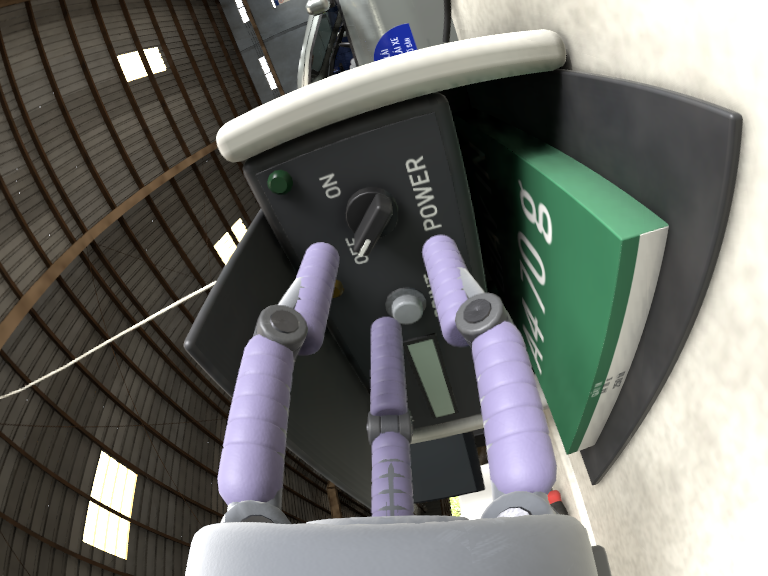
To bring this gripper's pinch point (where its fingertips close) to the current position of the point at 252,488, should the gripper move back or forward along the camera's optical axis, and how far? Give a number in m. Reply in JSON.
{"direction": "back", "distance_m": 0.078}

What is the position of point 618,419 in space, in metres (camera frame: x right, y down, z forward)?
(0.162, 0.091, 0.179)

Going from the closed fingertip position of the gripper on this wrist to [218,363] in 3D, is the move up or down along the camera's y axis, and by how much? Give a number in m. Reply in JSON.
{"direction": "down", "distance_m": 0.026}

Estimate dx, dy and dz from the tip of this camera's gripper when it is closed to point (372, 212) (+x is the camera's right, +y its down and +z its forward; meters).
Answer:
(-0.005, -0.042, 0.035)

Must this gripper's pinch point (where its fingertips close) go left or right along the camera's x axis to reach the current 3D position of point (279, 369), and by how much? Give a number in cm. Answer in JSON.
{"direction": "left", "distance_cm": 2.5}

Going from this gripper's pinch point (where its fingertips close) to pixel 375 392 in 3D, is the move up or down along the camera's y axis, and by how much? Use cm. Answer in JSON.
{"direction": "down", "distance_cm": 3.5}

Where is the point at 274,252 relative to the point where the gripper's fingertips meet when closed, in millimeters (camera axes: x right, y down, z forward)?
(-68, -26, 69)

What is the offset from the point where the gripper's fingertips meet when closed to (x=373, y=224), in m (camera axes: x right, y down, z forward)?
(-0.005, -0.036, 0.036)

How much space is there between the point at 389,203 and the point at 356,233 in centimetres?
2.7

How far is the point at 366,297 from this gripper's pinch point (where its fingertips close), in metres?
0.10

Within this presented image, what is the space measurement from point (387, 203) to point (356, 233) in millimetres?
27

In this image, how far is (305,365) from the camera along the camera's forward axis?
0.20 metres

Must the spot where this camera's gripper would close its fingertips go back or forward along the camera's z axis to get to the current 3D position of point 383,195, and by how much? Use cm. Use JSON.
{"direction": "forward", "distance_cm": 4.4}

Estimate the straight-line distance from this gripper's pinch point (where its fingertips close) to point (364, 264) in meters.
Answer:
0.09

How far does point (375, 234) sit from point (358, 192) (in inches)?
1.16

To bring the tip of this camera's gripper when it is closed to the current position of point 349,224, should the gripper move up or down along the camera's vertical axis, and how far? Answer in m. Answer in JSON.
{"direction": "up", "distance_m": 0.040}

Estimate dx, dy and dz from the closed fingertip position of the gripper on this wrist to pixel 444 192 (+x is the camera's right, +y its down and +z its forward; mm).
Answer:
(35, -59, 56)

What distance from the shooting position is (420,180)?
181 millimetres

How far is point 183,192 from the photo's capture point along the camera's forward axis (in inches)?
295.41

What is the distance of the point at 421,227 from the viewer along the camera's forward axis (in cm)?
20.0
